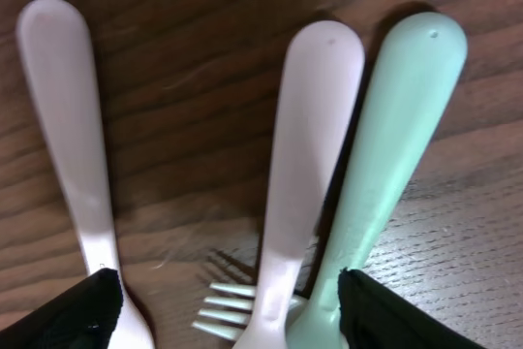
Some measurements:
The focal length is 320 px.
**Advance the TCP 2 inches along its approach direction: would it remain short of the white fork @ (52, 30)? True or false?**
False

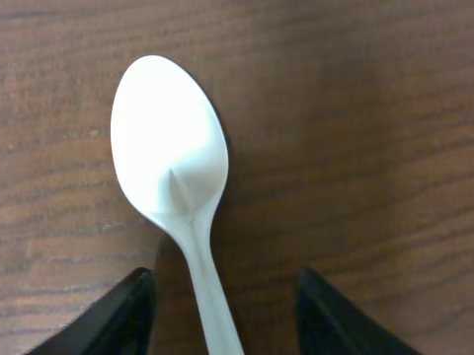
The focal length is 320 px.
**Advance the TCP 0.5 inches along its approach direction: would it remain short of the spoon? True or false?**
True

